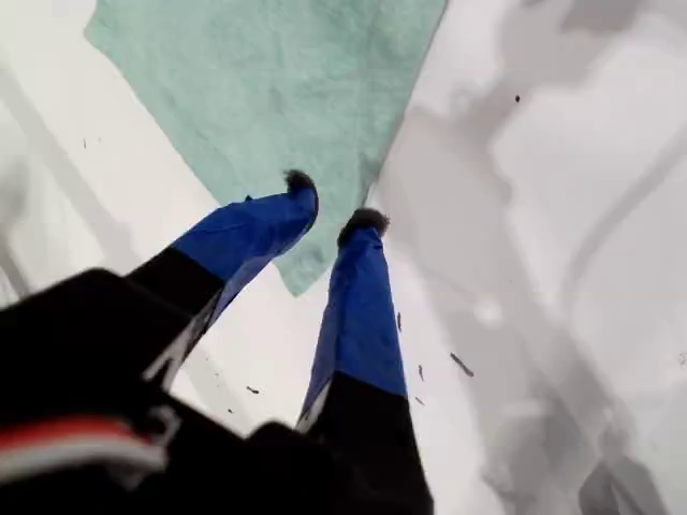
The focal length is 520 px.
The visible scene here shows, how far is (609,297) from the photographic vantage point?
24.8 centimetres

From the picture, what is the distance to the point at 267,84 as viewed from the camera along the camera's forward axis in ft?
1.061

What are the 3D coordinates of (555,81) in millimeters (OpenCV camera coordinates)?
(99, -81, 243)

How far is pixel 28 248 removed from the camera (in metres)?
0.491

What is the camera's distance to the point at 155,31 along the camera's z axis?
365mm

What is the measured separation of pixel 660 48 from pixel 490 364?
0.544 feet

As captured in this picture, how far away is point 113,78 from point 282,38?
0.161 meters

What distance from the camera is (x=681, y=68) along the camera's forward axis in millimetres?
218

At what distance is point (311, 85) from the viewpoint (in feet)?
0.998

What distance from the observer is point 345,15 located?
27.9 cm

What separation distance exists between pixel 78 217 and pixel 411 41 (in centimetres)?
32.2

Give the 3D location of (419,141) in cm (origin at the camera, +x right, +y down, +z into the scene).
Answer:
(4.2, -6.2, 28.1)

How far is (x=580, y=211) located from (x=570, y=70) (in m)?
0.064

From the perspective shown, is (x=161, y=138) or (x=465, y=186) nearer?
(x=465, y=186)

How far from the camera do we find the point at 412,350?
30.5 cm

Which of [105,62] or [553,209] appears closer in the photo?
[553,209]

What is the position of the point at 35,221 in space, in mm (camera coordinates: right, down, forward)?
(-273, -32, 478)

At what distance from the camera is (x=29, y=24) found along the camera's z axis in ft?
1.416

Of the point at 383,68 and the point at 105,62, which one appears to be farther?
the point at 105,62

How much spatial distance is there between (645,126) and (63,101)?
41.3cm

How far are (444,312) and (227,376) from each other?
18.1 centimetres
